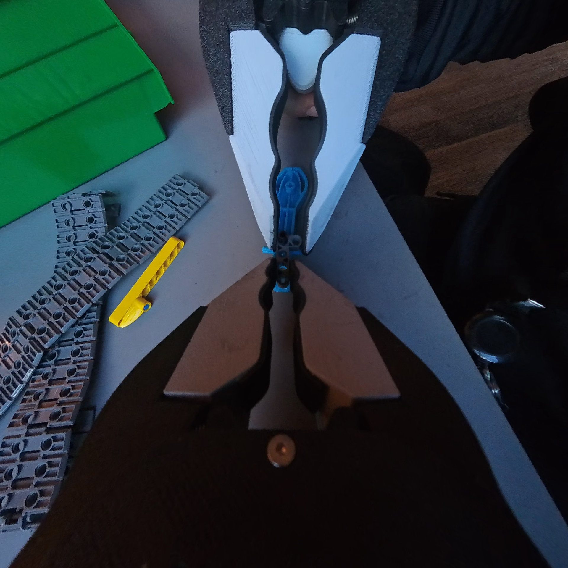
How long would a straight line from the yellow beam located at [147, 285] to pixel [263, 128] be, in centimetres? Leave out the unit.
12.4
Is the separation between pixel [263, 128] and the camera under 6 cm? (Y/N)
N.
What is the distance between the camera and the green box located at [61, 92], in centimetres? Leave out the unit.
14.8
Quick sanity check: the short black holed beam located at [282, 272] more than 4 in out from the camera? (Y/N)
Y.
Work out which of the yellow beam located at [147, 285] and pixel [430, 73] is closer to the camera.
yellow beam located at [147, 285]
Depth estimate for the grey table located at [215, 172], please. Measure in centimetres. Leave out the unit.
19.8
